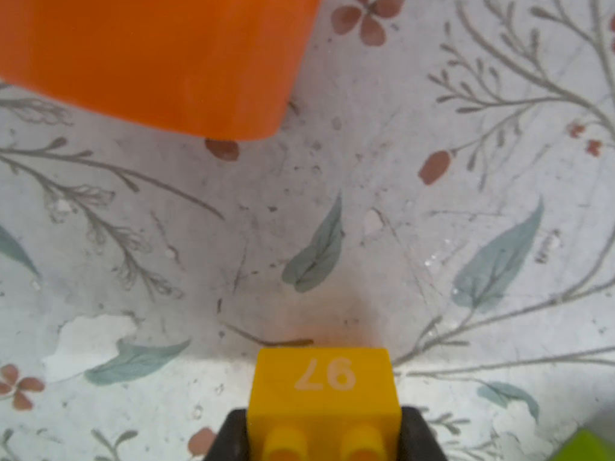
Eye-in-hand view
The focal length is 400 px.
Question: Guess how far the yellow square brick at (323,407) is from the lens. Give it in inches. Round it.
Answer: 3 in

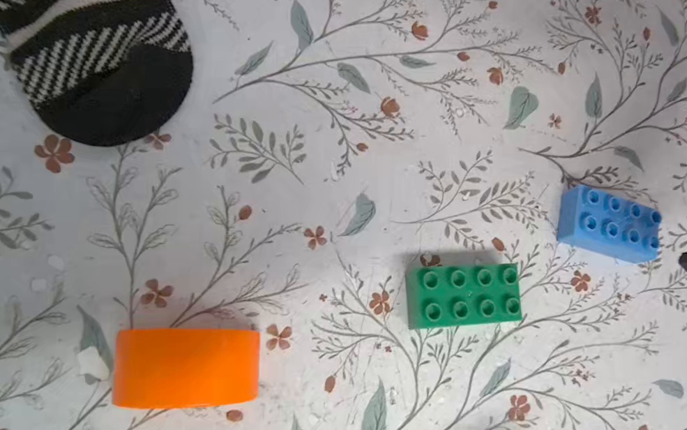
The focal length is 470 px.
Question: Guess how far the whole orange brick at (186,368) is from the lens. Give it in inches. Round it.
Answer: 8 in

